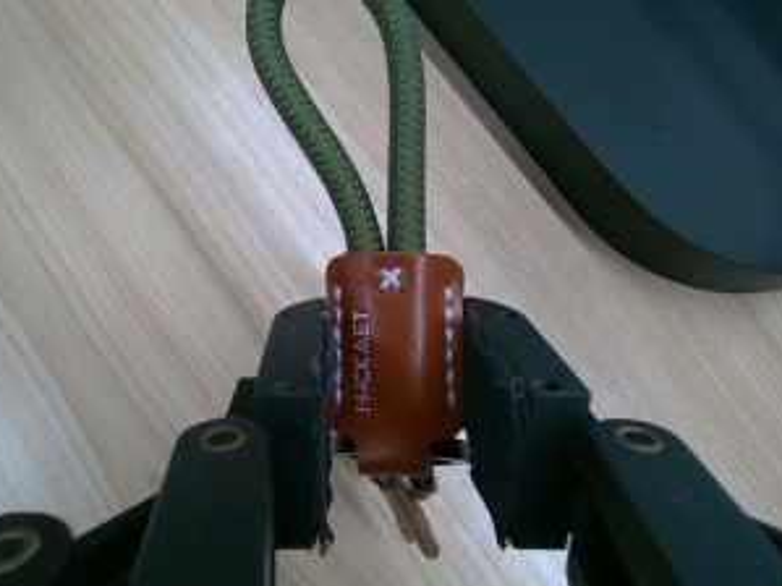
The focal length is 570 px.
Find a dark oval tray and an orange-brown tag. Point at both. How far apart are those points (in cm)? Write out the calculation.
Dark oval tray: pixel (699, 111), depth ≈ 23.0 cm
Orange-brown tag: pixel (396, 291), depth ≈ 9.3 cm
Gap across the image ≈ 15.7 cm
Depth gap = 23.0 - 9.3 = 13.7 cm
Distance = √(gap across the image² + depth gap²) = √(15.7² + 13.7²) = 20.8 cm
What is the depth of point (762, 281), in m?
0.197
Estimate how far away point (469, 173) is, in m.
0.221
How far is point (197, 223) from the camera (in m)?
0.211
